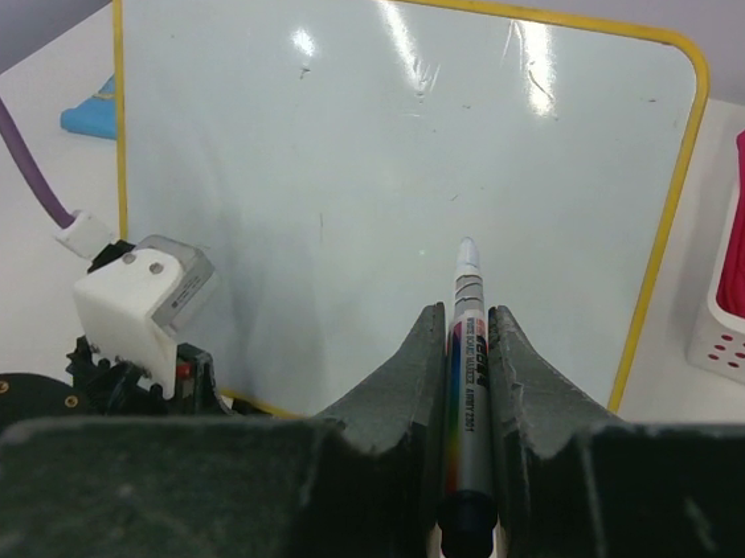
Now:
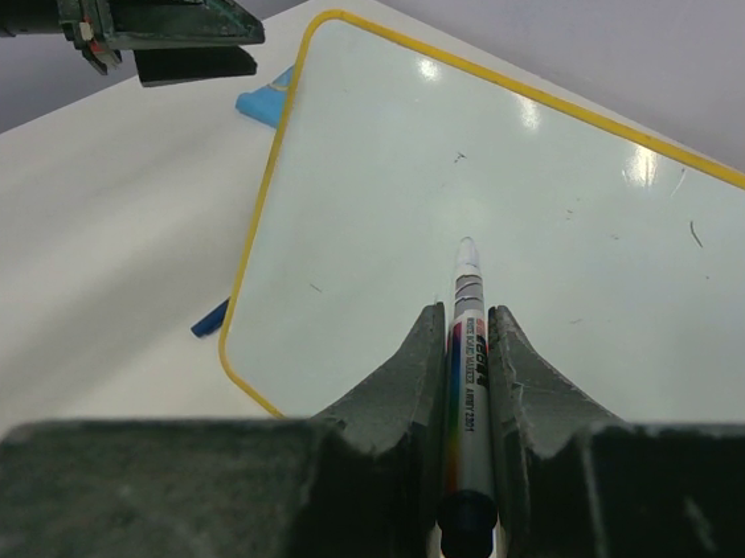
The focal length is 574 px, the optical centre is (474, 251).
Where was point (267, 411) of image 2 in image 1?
hidden
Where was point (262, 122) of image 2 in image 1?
[99, 137]
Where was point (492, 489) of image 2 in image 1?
on the gripper
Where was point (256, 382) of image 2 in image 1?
hidden
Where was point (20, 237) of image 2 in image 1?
out of view
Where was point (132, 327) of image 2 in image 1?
hidden
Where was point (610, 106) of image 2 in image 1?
hidden
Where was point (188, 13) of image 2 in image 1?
moved
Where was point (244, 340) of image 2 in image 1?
hidden
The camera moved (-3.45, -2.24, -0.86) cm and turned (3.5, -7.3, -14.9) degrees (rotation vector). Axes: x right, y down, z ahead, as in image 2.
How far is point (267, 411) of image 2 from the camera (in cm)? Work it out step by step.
In image 1: hidden, so can't triangulate
Depth by eye ≈ 43.2 cm
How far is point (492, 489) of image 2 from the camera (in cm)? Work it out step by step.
In image 1: it moves with the camera, so can't triangulate
Depth by eye ≈ 9.0 cm
